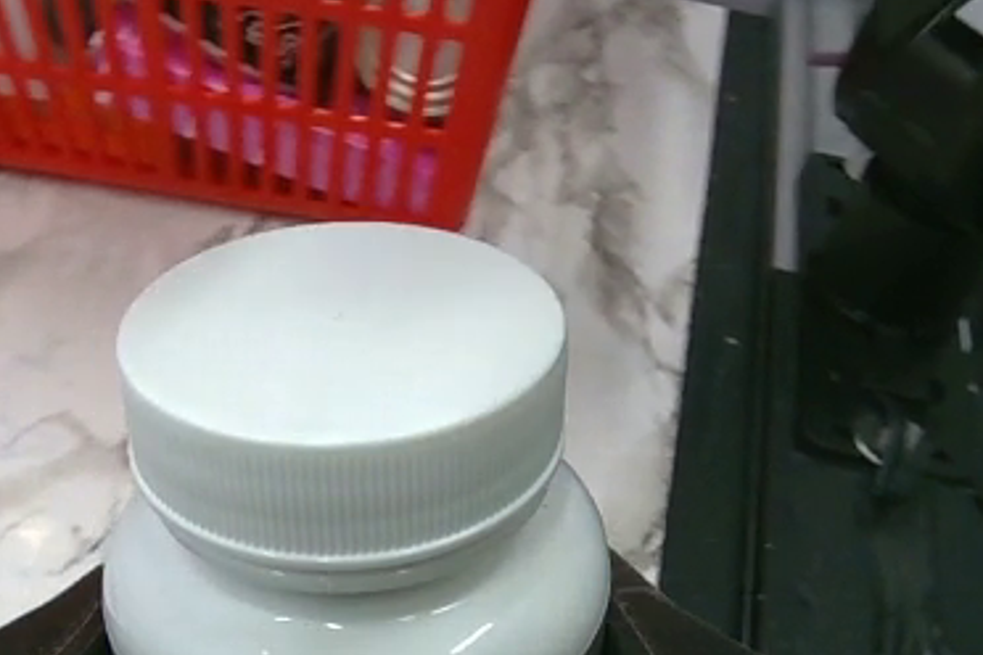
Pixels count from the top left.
**Question:** Suppose the picture is drawn on a screen starting at its bottom row. Which shows up first, the cap located at (344, 386) or the white bottle located at (363, 577)?
**Answer:** the white bottle

**Question:** Taking the top-left corner as the origin, which would have the minimum y pixel coordinate, the white bottle located at (363, 577) or the cap located at (344, 386)?
**Answer:** the cap

**Question:** Suppose the picture is rotated 270 degrees clockwise. Is the cap located at (344, 386) then in the bottom or top half?
**Answer:** bottom

